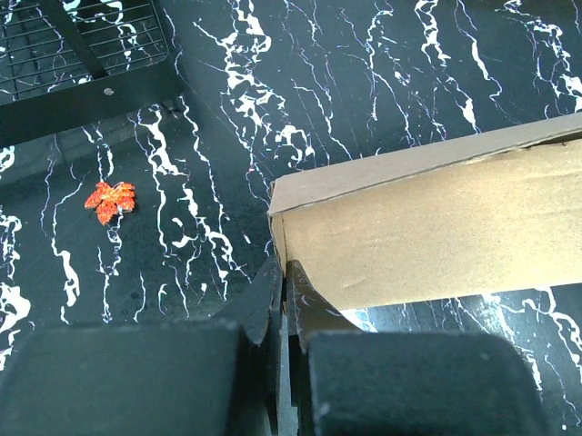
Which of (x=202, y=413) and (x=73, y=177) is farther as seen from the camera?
(x=73, y=177)

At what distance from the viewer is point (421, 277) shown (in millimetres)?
149

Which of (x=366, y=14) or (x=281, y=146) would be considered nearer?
(x=281, y=146)

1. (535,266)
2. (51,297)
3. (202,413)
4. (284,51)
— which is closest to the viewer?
(202,413)

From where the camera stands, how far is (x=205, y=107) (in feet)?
1.206

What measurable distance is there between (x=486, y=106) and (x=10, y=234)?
0.494m

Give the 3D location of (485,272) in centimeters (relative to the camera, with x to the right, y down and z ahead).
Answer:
(8.0, 2.1, 14.7)

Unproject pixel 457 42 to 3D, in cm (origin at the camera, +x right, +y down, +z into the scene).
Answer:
(18.4, -19.9, 38.9)

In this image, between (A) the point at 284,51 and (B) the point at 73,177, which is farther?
(A) the point at 284,51

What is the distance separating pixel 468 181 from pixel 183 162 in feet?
0.904

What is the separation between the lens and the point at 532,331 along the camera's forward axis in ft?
1.052

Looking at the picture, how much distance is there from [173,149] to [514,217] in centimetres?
30.6

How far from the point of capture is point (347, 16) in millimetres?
395

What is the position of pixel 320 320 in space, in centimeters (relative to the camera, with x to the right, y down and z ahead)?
(0.7, 2.3, 8.2)

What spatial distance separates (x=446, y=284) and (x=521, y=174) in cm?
5.9

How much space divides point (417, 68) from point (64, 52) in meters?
0.380

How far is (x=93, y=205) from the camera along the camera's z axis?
333 mm

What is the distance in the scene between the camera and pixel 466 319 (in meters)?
0.323

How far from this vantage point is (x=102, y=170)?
0.351 m

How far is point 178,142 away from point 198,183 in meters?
0.050

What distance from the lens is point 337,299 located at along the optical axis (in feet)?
0.490

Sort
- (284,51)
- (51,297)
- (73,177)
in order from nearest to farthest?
(51,297), (73,177), (284,51)

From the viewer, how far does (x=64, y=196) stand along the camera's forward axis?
34.4cm
